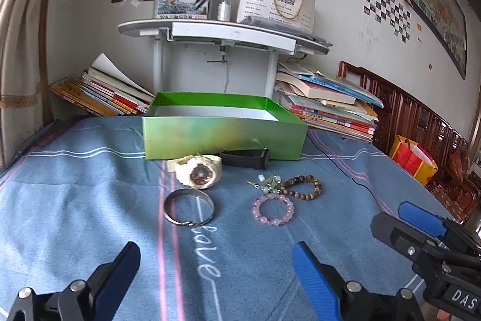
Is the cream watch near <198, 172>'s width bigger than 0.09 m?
no
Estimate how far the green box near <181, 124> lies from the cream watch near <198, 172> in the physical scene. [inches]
3.4 in
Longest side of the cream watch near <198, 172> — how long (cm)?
6.0 cm
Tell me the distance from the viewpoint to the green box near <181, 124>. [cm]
29.6 cm
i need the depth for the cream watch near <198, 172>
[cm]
26.3 cm
